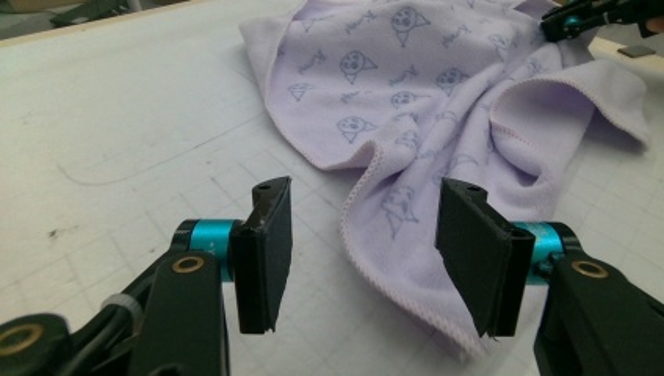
Input: Roughly how far is the surface at (426, 133) from the surface at (204, 245) in the actual scene, in inches? Reply in plain English.
Output: I get 7.2 inches.
Input: Give me the direct distance from the surface at (368, 318) to the surface at (158, 223). I need it in inches. Reply in plain English.
Output: Best guess: 4.6 inches.
Input: Could you estimate how far the surface at (284, 130) is from the camera, in inches? Reply in plain English.
Output: 9.1 inches.
Input: Find which of the surface at (127, 215) and the surface at (426, 133) lies farther from the camera. Reply in plain English.
Output: I think the surface at (426, 133).
Input: In this picture, how far from the camera is the surface at (204, 245), in inches? Reply in plain English.
Output: Depth: 3.0 inches.
Input: Of the surface at (368, 318) and the surface at (158, 223), which has the smaller depth? Reply in plain English.
Output: I'd say the surface at (368, 318).
Input: What is the distance between the camera and the surface at (409, 262), in inches? Reply in plain English.
Output: 6.5 inches from the camera.
